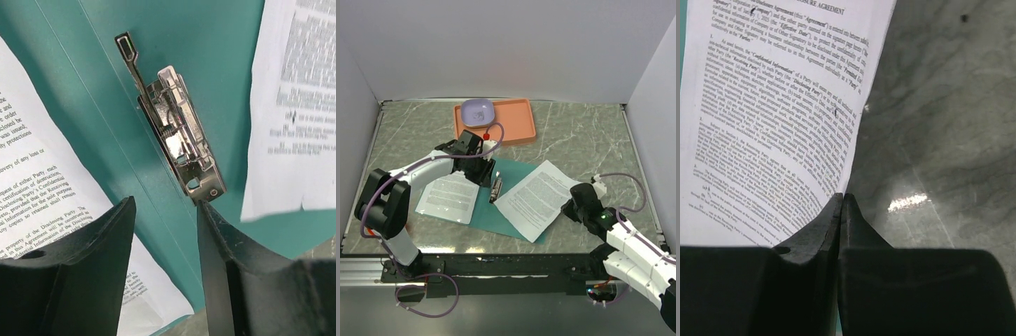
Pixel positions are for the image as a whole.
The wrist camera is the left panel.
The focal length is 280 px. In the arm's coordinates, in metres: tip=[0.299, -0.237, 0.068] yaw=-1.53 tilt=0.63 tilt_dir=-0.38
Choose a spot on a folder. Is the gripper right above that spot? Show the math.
Folder: at (233, 42)
Going straight down, the gripper lands at: (146, 174)
Gap right in the picture ≈ 0.059 m
Gap up in the picture ≈ 0.088 m
Picture right, in the arm's axes = (cos(yaw), sin(yaw)) = (cos(-1.53), sin(-1.53)) = (0.041, -0.999)
Picture up, in the arm's axes = (-sin(yaw), cos(yaw)) = (0.999, 0.041)
Move = gap right × picture right + gap up × picture up = 0.059 × (0.041, -0.999) + 0.088 × (0.999, 0.041) = (0.090, -0.055) m
New position = tip + move = (0.299, -0.237) + (0.090, -0.055) = (0.389, -0.292) m
Distance to move = √(0.090² + (-0.055)²) = 0.105 m
Lined up (within 0.02 m)? 0.105 ≥ 0.02, so no
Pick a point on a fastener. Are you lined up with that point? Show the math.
Fastener: at (180, 143)
Going straight down, the gripper lands at: (146, 174)
Gap right in the picture ≈ 0.021 m
Gap up in the picture ≈ 0.024 m
Picture right, in the arm's axes = (cos(yaw), sin(yaw)) = (cos(-1.53), sin(-1.53)) = (0.041, -0.999)
Picture up, in the arm's axes = (-sin(yaw), cos(yaw)) = (0.999, 0.041)
Move = gap right × picture right + gap up × picture up = 0.021 × (0.041, -0.999) + 0.024 × (0.999, 0.041) = (0.025, -0.020) m
New position = tip + move = (0.299, -0.237) + (0.025, -0.020) = (0.324, -0.257) m
Distance to move = √(0.025² + (-0.020)²) = 0.032 m
Lined up (within 0.02 m)? 0.032 ≥ 0.02, so no
